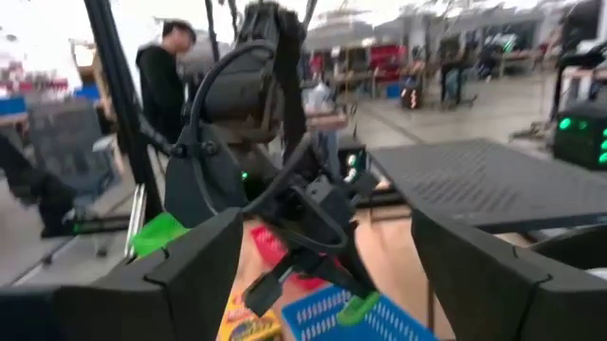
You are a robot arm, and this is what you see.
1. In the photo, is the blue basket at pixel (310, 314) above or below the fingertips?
below
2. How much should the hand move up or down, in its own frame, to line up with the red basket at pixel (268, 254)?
down: 25.9 cm
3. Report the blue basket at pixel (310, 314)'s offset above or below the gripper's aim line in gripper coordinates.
down: 23.5 cm
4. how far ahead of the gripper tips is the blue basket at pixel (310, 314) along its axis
18.4 cm
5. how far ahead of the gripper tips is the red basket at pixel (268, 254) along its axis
33.4 cm
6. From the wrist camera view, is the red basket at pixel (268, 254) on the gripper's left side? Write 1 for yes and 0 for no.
1
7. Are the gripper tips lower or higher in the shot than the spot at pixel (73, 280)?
higher
